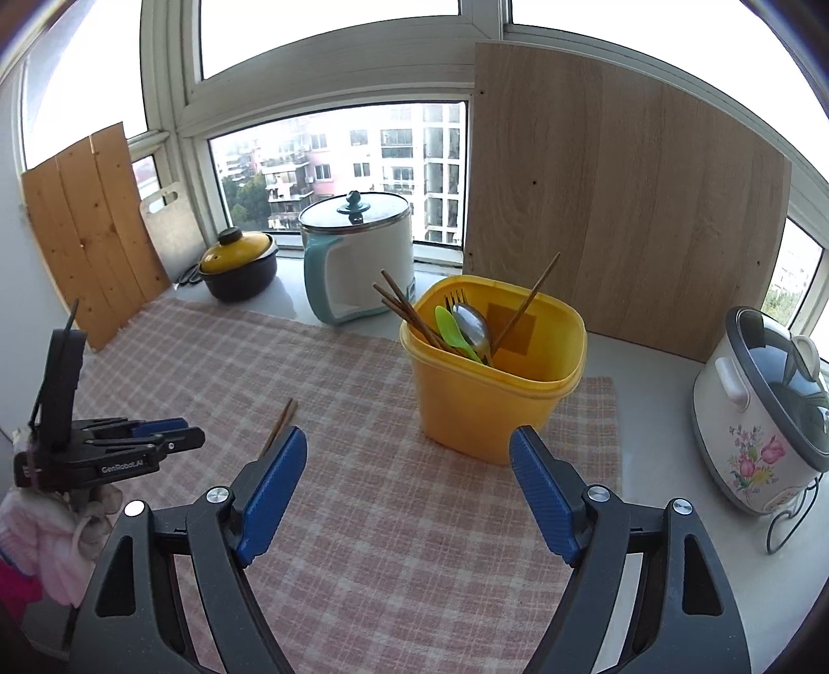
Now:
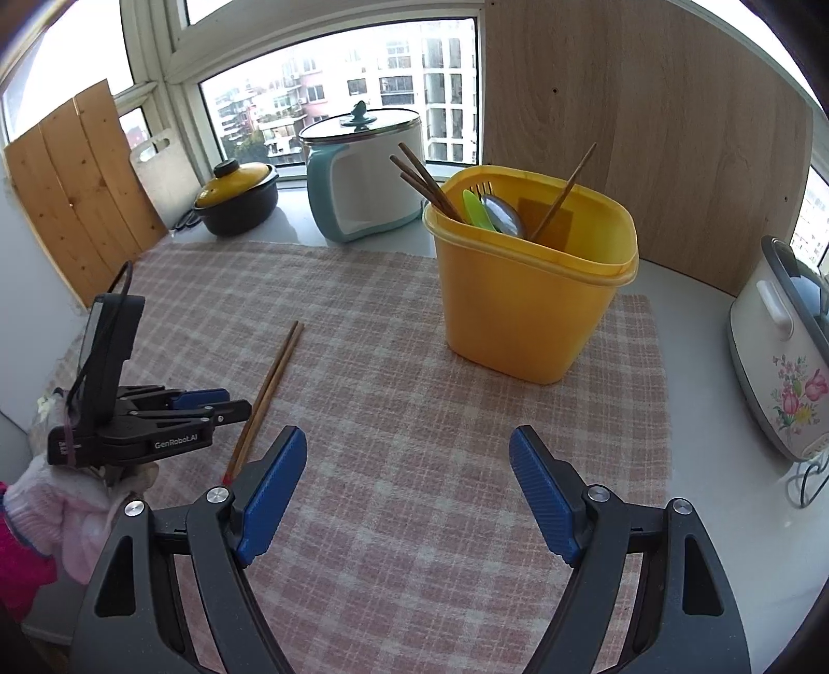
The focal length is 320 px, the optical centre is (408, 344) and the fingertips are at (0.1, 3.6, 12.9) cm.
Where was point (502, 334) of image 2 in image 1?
[466, 427]
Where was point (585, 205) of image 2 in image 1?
[546, 310]
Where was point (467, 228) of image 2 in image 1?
[432, 350]
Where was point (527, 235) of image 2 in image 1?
[491, 341]
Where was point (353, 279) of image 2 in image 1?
[342, 362]
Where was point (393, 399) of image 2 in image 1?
[373, 475]
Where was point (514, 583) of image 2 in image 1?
[469, 628]
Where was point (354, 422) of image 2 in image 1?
[339, 492]
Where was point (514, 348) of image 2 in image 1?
[476, 438]
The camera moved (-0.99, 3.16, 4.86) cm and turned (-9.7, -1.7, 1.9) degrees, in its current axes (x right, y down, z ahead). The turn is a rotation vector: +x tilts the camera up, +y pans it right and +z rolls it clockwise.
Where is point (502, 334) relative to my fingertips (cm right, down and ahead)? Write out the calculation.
Same point in image 1: (466, 427)
Lens distortion: too large to triangulate
Depth ≈ 22.7 cm
Right of the camera ≈ 6.9 cm
Down from the camera ≈ -0.8 cm
From the fingertips = (right, down, depth) - fingertips = (6.9, -0.8, 22.7) - (0.1, 3.6, 12.9) = (6.8, -4.4, 9.8) cm
If I closed now, would that point be between the fingertips? no
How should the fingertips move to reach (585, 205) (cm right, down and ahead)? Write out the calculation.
Same point in image 1: (546, 310)
Lens distortion: too large to triangulate
Depth ≈ 21.2 cm
Right of the camera ≈ 14.3 cm
Down from the camera ≈ -11.3 cm
From the fingertips = (right, down, depth) - fingertips = (14.3, -11.3, 21.2) - (0.1, 3.6, 12.9) = (14.2, -14.9, 8.3) cm
If I closed now, would that point be between the fingertips? no
